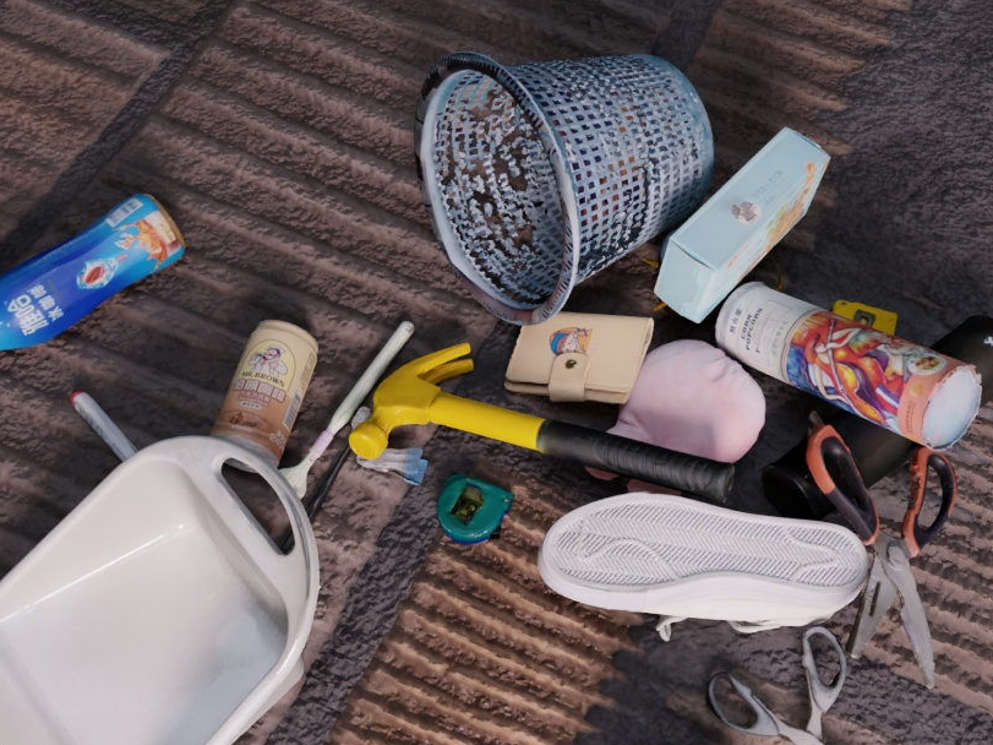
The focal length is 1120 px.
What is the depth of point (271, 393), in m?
0.887
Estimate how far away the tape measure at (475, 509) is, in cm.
89.6
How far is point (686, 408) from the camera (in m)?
0.898
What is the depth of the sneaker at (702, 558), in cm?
84.8
